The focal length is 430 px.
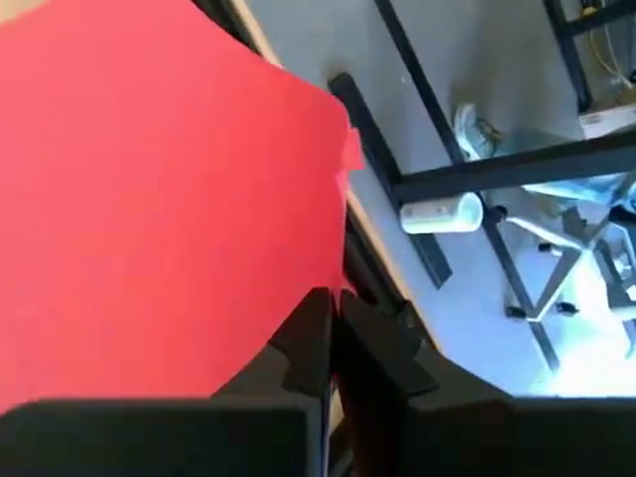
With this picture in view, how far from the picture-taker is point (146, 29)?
0.22 metres

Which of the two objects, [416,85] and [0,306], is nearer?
[0,306]

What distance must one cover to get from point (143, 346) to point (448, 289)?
1332 mm

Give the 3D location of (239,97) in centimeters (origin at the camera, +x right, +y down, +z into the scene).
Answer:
(-4.5, -8.1, 24.6)

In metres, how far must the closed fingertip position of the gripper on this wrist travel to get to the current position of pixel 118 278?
0.15

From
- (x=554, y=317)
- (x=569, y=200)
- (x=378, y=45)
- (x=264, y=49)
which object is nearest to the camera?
(x=264, y=49)

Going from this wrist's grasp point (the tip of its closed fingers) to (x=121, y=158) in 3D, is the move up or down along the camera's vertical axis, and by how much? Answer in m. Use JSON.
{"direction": "up", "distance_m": 0.060}

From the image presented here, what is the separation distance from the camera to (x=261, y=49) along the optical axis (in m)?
0.26

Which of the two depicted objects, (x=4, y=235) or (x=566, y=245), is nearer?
(x=4, y=235)

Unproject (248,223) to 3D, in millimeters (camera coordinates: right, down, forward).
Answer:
(-40, -9, 248)

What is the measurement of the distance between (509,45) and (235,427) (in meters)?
2.02

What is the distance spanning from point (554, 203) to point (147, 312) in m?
1.68

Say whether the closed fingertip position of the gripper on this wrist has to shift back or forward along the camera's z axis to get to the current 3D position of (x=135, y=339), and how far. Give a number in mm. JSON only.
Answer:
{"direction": "forward", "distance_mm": 106}

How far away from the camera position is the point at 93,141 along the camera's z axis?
0.683 ft

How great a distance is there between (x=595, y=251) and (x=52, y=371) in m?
1.77

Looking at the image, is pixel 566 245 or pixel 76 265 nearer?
pixel 76 265

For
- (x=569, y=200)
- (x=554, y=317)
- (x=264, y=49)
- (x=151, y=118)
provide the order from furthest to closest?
(x=554, y=317) → (x=569, y=200) → (x=264, y=49) → (x=151, y=118)

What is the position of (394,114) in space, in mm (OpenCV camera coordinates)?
(232, -381, 1349)

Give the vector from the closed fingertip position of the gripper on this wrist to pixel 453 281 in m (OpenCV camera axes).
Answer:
(0.441, 0.123, 1.347)

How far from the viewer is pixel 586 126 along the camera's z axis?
2.08m

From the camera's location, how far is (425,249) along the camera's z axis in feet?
4.49

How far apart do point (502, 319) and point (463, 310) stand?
234mm

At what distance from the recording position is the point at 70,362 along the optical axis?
0.653ft

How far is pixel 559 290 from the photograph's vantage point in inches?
65.79

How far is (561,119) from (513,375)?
1126 millimetres

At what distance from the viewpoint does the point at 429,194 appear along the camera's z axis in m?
1.20

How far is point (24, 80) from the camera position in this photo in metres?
0.19
